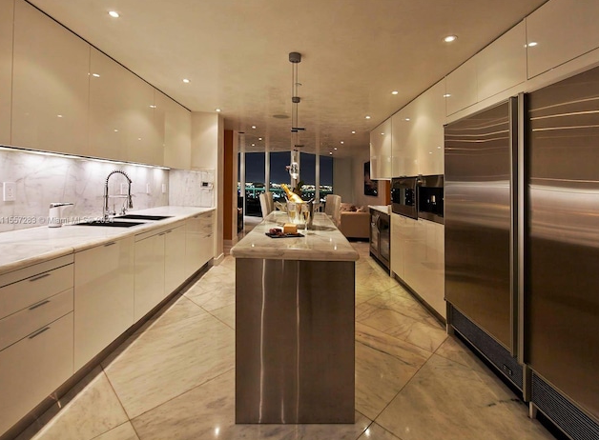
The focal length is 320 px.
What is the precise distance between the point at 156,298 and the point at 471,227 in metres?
2.86

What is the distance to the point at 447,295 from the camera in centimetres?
276

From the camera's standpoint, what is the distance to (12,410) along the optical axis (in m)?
1.50

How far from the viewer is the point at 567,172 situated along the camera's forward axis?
1.53 metres

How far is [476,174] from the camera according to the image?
7.54ft

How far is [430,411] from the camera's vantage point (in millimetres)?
1839

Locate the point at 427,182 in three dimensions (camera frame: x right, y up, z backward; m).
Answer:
(1.33, 0.39, -3.33)

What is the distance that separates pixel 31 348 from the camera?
161 cm

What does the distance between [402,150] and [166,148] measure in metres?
3.10

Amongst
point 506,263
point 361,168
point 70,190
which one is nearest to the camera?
point 506,263

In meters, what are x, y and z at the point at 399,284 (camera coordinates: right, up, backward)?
(1.36, -0.88, -4.39)

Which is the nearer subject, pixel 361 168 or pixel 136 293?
pixel 136 293

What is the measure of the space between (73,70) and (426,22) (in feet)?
8.48

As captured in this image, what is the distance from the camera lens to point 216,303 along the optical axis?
11.7 ft

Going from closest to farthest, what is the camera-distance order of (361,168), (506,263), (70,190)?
(506,263), (70,190), (361,168)

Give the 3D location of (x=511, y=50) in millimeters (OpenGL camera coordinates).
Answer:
(1415, 1129, -2151)

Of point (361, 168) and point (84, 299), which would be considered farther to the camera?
point (361, 168)

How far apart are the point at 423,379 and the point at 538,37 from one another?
2.25 m

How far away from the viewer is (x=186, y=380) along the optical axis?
6.98ft

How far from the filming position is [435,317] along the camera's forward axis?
3.21 metres

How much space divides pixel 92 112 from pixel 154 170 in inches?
74.5

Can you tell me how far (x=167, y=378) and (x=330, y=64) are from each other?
293 centimetres

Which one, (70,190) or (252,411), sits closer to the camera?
(252,411)
